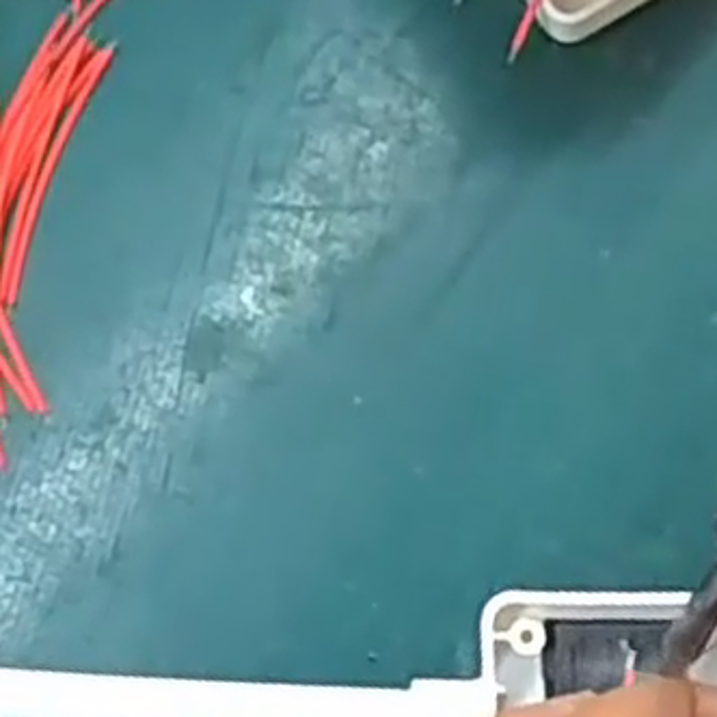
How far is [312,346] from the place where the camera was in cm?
24.1

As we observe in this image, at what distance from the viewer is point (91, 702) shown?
0.694 ft

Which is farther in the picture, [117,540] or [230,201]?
[230,201]

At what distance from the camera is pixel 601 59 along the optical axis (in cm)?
26.1

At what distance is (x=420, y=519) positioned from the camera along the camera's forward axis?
232mm

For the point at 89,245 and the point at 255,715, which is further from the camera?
the point at 89,245

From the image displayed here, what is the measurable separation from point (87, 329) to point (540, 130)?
0.09 metres

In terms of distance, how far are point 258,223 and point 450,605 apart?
7.5 cm

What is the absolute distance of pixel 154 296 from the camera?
0.794 ft

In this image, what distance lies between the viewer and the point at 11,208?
244 millimetres

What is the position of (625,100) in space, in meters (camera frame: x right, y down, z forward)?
(0.049, -0.048, 0.259)

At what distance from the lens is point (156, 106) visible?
0.25 m

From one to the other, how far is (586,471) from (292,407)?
5.1cm

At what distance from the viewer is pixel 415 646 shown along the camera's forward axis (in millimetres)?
224

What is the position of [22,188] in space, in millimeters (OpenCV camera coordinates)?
(-60, -31, 246)

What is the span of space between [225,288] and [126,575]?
0.176 feet

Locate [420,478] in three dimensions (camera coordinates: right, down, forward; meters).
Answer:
(0.010, 0.020, 0.234)

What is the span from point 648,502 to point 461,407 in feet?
0.11

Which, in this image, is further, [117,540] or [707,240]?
[707,240]

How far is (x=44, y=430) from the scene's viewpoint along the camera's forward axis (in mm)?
232

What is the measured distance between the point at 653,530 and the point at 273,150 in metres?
0.09
